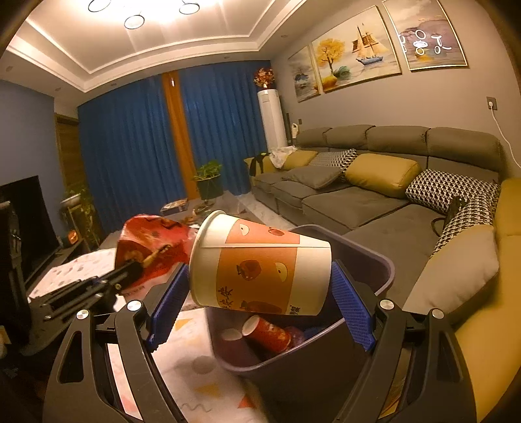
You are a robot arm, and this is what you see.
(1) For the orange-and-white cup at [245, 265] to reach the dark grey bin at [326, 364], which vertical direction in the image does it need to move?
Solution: down
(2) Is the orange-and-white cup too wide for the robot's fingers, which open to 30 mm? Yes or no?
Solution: yes
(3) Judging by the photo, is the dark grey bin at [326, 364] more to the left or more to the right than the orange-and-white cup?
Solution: right
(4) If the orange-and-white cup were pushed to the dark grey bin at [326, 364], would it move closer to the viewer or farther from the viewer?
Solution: farther
